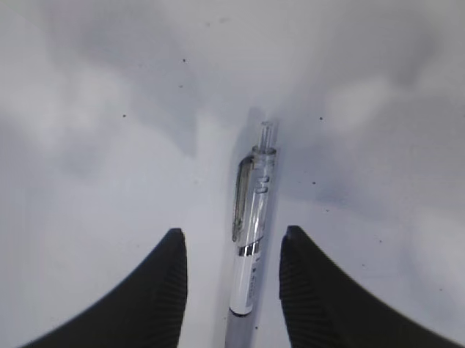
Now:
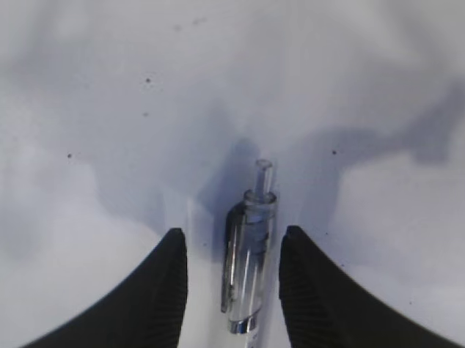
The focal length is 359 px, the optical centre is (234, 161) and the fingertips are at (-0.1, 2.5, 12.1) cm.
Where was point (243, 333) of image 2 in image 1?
[249, 255]
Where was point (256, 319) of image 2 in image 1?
[259, 245]
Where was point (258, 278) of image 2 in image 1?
[261, 212]
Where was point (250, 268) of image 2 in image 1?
[255, 204]
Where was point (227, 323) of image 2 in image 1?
[237, 249]
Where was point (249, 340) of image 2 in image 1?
[253, 262]
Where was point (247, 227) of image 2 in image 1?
[254, 172]
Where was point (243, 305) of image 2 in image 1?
[249, 233]
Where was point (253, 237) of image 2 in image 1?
[258, 179]
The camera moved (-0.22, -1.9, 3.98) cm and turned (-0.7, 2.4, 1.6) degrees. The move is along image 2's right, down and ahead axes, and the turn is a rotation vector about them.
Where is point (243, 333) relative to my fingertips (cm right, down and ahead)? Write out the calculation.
In image 1: (249, 255)
Lens distortion: small
With the camera's turn undone = (249, 255) rotated by (0.7, -2.4, -1.6) degrees = (236, 250)
Shift in y = 250 - 333 = -83 px
Pixels from centre = 250 - 161 = 89 px
Depth = (focal length * move down - pixels from centre * move ahead) / shift = (359 * (-1.9) - 89 * 3.98) / (-83) = (-682.1 - 354.22) / (-83) = -1036.32 / (-83) = 12.5 cm
Right of the camera = (x - centre x) * depth / focal length = (243 - 234) * 12.5 / 359 = 0.3 cm
Down from the camera = (y - centre y) * depth / focal length = (333 - 161) * 12.5 / 359 = 6.0 cm
From the fingertips = (right, down, depth) - fingertips = (0.3, 6.0, 12.5) - (-0.1, 2.5, 12.1) = (0.4, 3.5, 0.4) cm
Between the fingers? no
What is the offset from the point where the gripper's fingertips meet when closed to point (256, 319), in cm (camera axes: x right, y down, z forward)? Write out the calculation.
In image 1: (259, 245)
Lens distortion: small
With the camera's turn undone = (259, 245) rotated by (0.7, -2.4, -1.6) degrees = (246, 240)
Shift in y = 240 - 319 = -79 px
Pixels from centre = 240 - 161 = 79 px
Depth = (focal length * move down - pixels from centre * move ahead) / shift = (359 * (-1.9) - 79 * 3.98) / (-79) = (-682.1 - 314.42) / (-79) = -996.52 / (-79) = 12.6 cm
Right of the camera = (x - centre x) * depth / focal length = (256 - 234) * 12.6 / 359 = 0.8 cm
Down from the camera = (y - centre y) * depth / focal length = (319 - 161) * 12.6 / 359 = 5.5 cm
From the fingertips = (right, down, depth) - fingertips = (0.8, 5.5, 12.6) - (-0.1, 2.5, 12.1) = (0.9, 3.0, 0.5) cm
Between the fingers? no
